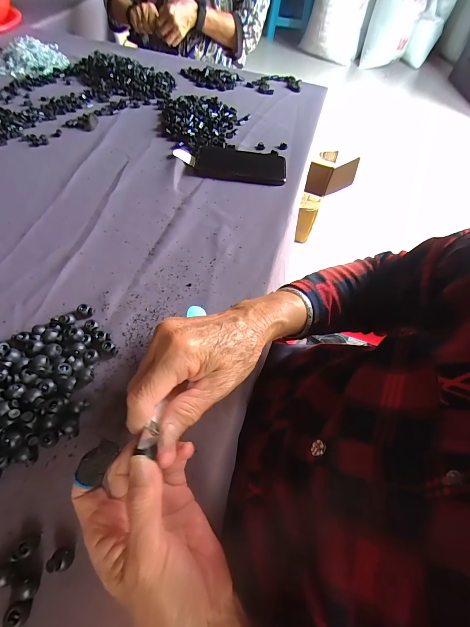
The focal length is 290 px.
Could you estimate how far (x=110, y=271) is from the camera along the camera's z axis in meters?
0.390

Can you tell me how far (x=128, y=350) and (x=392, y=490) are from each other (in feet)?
0.906

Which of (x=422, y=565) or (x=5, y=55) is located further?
(x=5, y=55)

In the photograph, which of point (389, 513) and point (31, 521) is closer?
point (389, 513)

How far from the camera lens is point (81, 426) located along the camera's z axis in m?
0.284

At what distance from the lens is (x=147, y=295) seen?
0.374 meters

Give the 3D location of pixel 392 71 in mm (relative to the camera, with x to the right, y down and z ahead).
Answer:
(1149, -1770, 2120)

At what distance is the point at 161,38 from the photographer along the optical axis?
82.8 centimetres

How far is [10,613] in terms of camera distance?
0.681ft

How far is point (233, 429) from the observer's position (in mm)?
302

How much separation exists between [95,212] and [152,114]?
33.4cm

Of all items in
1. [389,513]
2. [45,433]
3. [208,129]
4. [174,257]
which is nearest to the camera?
[389,513]

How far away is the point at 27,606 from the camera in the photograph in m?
0.213

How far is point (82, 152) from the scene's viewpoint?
52.4 centimetres

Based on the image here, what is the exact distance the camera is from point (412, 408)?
203 mm

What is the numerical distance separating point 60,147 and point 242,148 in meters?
0.337

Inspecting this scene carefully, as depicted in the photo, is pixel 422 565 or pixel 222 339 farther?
pixel 222 339

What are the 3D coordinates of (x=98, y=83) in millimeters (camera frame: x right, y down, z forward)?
(-309, -519, 654)

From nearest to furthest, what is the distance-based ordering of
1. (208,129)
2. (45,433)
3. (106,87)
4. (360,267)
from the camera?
(45,433) < (360,267) < (208,129) < (106,87)

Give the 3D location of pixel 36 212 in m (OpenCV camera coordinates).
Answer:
(-0.302, -0.154, 0.442)

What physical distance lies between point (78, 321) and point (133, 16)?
101.2 centimetres

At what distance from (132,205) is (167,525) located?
42.9 centimetres

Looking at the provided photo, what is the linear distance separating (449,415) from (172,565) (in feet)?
0.617
